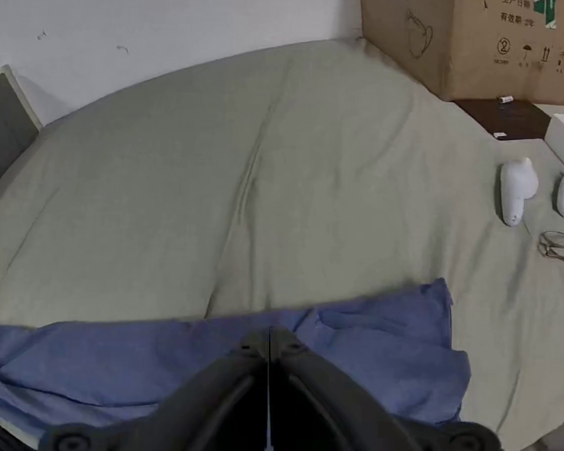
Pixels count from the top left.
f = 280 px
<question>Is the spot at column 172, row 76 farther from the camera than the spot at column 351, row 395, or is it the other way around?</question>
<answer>spot at column 172, row 76</answer>
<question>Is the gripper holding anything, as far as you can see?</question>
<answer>Nothing is visibly held</answer>
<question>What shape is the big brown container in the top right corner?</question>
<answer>Boxy, with flat sides</answer>
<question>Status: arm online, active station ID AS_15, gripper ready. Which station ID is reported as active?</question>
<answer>The active station ID is AS_15.</answer>
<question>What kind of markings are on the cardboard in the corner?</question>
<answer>Printed Chinese characters and symbols</answer>
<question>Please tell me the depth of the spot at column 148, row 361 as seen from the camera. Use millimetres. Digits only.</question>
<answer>252</answer>
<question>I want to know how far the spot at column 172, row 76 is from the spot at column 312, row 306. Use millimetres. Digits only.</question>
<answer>973</answer>
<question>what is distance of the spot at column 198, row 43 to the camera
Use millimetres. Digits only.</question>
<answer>881</answer>
